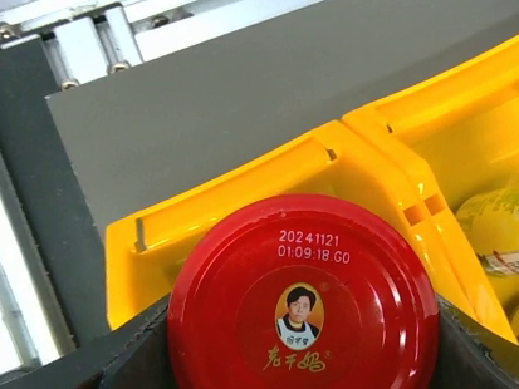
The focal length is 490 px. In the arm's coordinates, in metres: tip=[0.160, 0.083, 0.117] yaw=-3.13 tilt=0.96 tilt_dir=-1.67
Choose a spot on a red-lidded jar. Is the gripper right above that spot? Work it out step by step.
Red-lidded jar: at (303, 314)
Going straight down, the gripper lands at: (303, 303)
Offset right in the picture ≈ -0.005 m
Offset up in the picture ≈ -0.001 m
Picture right, in the arm's axes = (cos(yaw), sin(yaw)) = (cos(-3.13), sin(-3.13)) = (-1.000, -0.012)
Picture up, in the arm's axes = (-sin(yaw), cos(yaw)) = (0.012, -1.000)
Move = offset right × picture right + offset up × picture up = -0.005 × (-1.000, -0.012) + (-0.001) × (0.012, -1.000) = (0.005, 0.001) m
Target = tip + move = (0.160, 0.083) + (0.005, 0.001) = (0.165, 0.084) m
Distance to move = √(0.005² + 0.001²) = 0.005 m
Lined up (within 0.02 m)? 0.005 < 0.02, so yes
